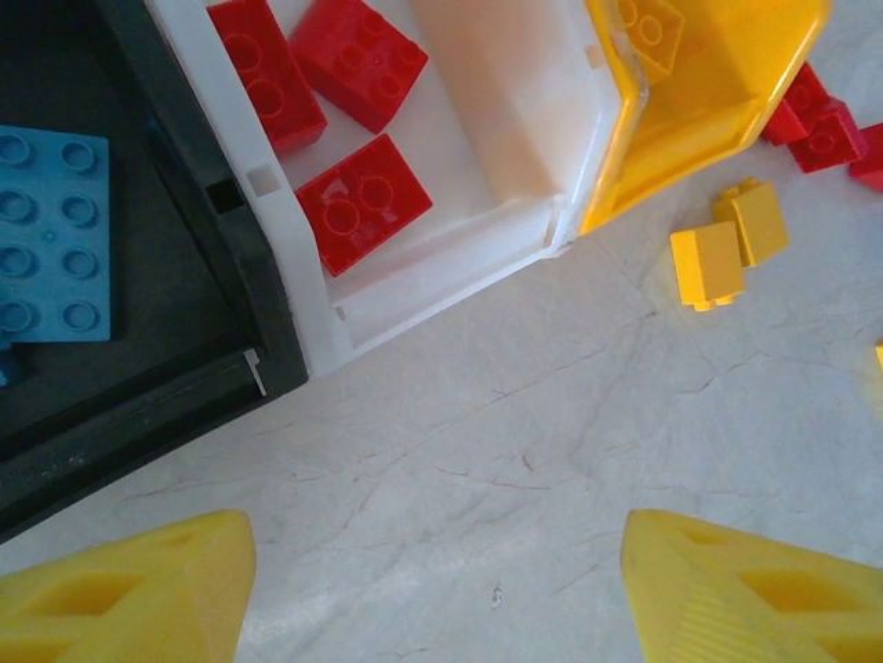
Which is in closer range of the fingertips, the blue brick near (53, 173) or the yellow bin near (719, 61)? the blue brick
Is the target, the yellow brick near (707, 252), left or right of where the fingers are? right
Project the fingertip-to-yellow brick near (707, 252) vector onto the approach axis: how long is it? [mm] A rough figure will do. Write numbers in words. one hundred ninety-six millimetres
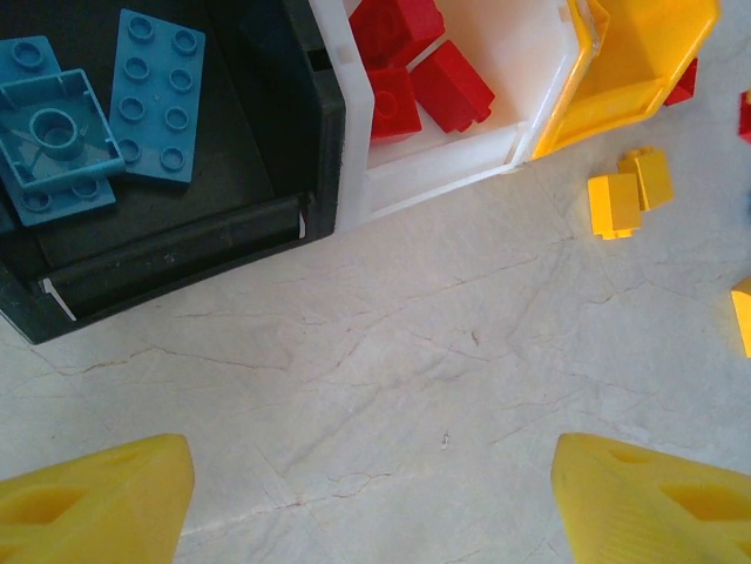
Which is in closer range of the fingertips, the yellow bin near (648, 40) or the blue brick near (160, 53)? the blue brick
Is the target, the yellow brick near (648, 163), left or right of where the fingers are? right
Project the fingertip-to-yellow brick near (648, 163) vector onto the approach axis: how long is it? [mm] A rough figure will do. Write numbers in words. two hundred fifty-seven millimetres
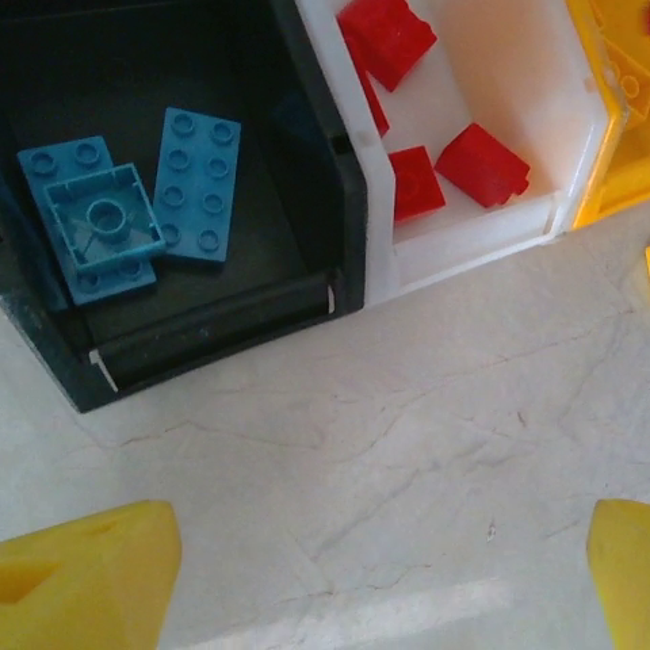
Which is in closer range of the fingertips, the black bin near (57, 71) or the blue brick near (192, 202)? the blue brick
